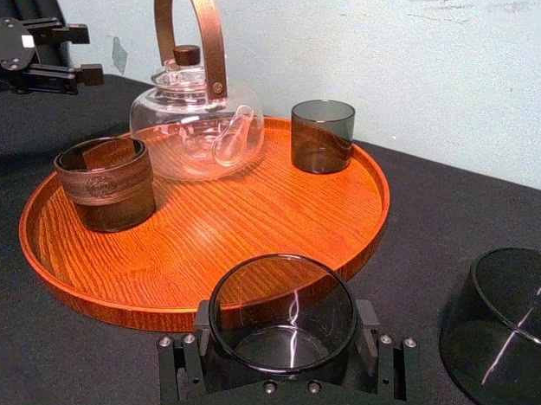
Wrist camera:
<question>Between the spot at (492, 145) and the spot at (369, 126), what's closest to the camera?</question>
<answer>spot at (492, 145)</answer>
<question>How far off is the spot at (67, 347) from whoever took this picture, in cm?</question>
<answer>20.0</answer>
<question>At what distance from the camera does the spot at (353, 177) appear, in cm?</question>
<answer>35.4</answer>
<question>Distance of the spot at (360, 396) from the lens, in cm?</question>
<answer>11.7</answer>
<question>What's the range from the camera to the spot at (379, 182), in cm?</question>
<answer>32.8</answer>
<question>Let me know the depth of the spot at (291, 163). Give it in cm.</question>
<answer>38.7</answer>
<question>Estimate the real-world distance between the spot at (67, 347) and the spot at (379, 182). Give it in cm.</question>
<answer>28.0</answer>
